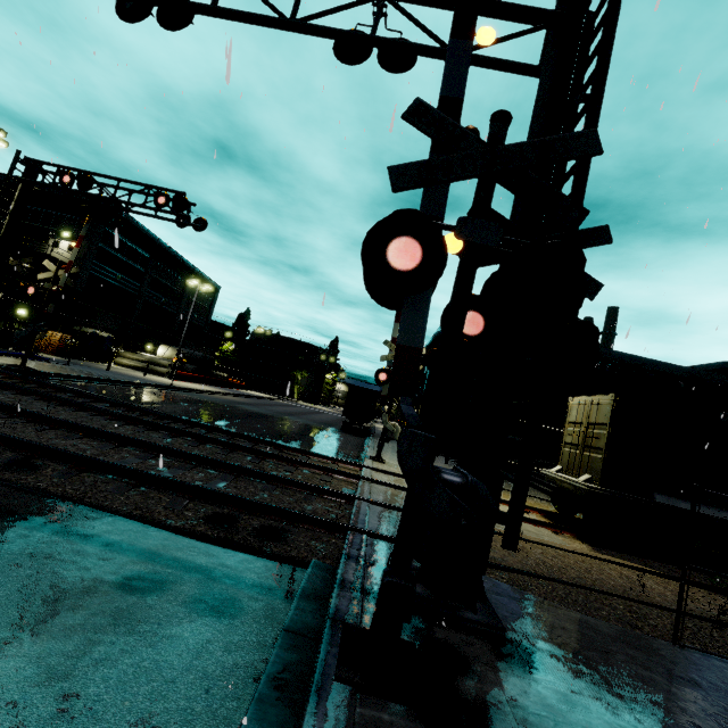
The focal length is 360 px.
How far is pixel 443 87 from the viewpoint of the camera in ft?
11.9

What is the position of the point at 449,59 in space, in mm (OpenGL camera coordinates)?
(865, 3066, -3668)

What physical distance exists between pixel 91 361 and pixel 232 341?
4360cm

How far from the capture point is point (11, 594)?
3.17 metres

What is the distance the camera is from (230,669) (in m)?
2.95

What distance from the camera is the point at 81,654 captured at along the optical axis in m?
2.74

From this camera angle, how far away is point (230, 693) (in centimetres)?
273

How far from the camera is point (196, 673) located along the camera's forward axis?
283 cm

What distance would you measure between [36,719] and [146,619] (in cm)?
107

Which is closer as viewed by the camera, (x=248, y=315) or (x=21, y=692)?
(x=21, y=692)

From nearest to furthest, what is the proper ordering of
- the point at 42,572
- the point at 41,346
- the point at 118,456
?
the point at 42,572 < the point at 118,456 < the point at 41,346

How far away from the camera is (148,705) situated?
2475mm

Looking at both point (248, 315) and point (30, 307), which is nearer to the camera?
point (30, 307)

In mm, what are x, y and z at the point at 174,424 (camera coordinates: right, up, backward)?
(-6593, -2119, -12672)

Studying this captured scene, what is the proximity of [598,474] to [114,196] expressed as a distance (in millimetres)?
20356

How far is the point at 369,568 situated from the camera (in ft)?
15.8

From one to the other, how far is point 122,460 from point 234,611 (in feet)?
16.9

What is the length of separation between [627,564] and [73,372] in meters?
24.9

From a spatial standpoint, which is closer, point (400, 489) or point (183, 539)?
point (183, 539)

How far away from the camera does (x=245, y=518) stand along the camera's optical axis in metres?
5.81

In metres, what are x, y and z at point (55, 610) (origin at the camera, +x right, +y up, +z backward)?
(-2.64, -2.10, -3.11)

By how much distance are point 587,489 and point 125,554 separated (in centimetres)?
1062

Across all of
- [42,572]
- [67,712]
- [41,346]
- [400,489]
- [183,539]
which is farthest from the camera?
[41,346]
